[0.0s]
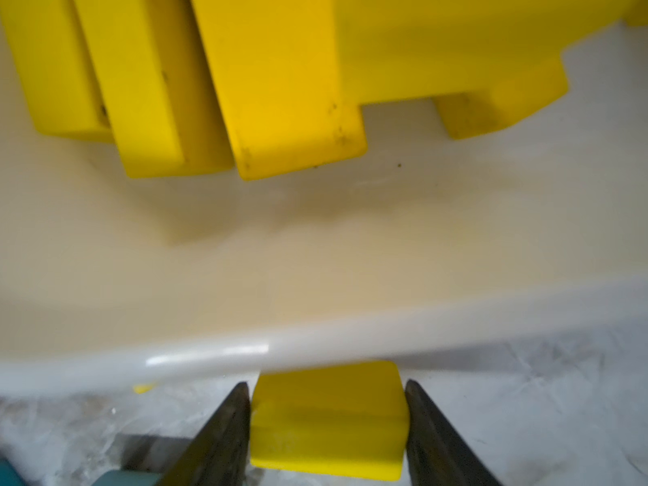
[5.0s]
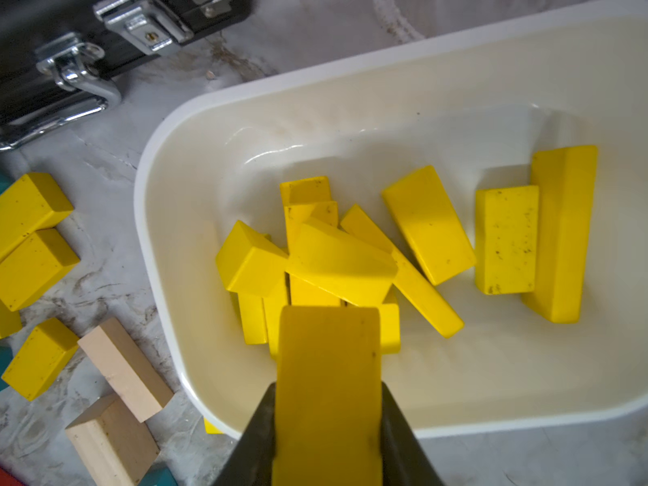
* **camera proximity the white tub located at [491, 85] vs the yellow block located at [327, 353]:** yellow block
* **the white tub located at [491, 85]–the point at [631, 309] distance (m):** 0.13
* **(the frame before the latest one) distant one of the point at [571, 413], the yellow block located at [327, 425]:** point at [571, 413]
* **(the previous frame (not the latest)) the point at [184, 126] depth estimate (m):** 0.06
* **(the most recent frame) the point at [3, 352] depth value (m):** 0.22
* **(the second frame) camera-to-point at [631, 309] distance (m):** 0.14
